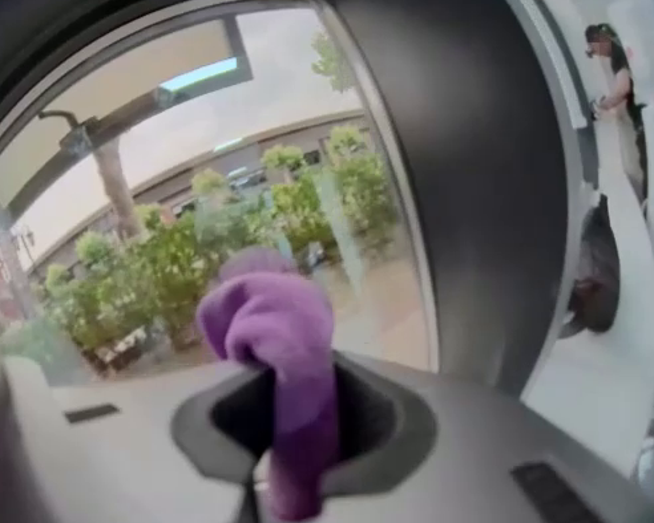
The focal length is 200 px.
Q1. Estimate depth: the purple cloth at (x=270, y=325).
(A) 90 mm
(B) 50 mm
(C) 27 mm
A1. A

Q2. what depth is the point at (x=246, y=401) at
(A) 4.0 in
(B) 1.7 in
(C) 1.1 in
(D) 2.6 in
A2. D

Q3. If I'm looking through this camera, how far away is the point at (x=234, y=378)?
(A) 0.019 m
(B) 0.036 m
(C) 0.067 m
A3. C

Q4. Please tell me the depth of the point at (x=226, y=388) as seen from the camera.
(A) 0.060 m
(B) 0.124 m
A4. A

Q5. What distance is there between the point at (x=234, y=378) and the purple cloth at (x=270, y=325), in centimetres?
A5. 2.9 cm.

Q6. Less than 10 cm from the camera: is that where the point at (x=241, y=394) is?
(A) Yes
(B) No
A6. A

